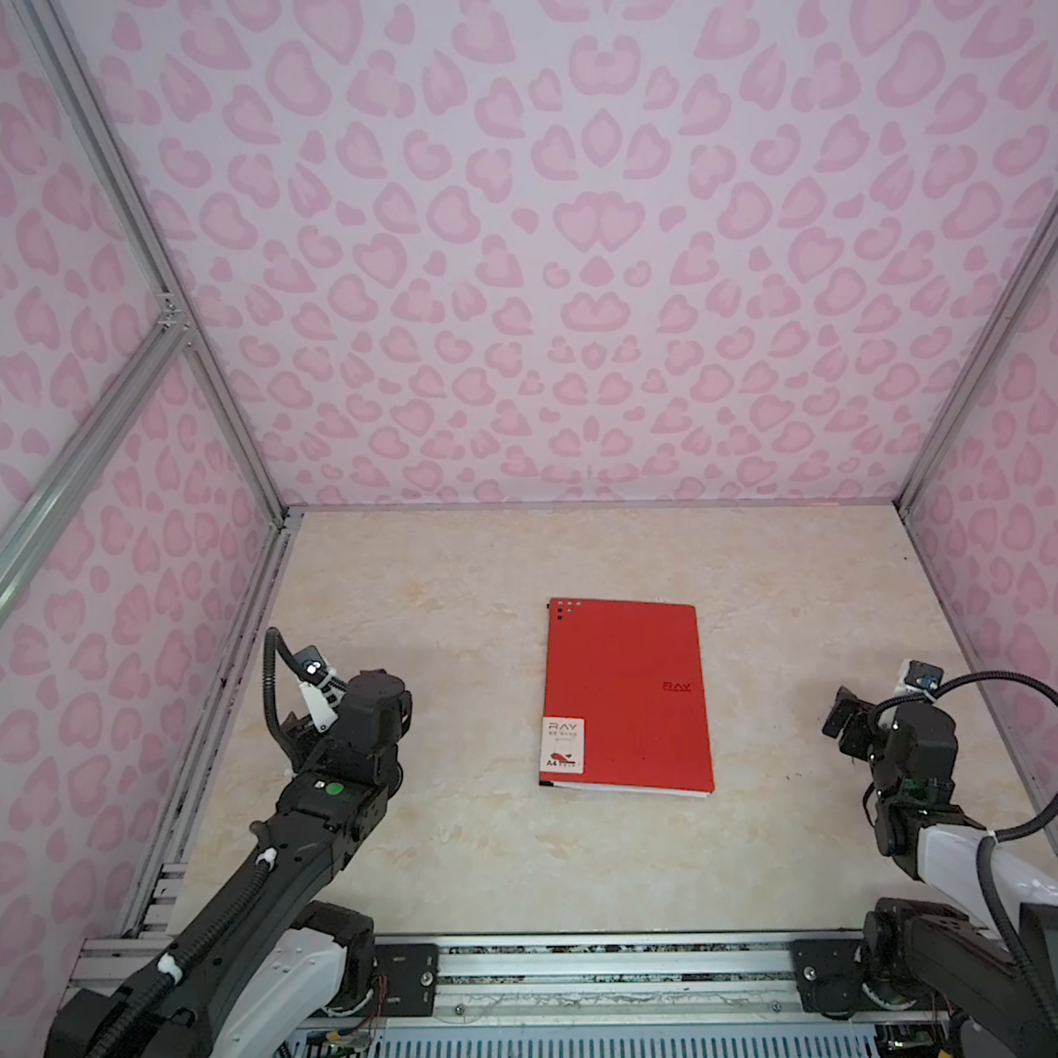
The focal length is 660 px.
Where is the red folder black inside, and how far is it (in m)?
(625, 705), 0.963 m
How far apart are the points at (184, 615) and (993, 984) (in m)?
1.055
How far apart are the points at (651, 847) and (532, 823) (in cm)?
15.6
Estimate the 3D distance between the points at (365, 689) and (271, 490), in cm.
70.1
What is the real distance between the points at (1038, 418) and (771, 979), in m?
0.838
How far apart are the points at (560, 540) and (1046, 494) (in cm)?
73.5
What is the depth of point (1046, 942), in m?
0.433
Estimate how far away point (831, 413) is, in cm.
111.8
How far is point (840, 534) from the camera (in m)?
1.199
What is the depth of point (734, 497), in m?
1.266
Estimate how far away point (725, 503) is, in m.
1.252
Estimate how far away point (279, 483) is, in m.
1.228
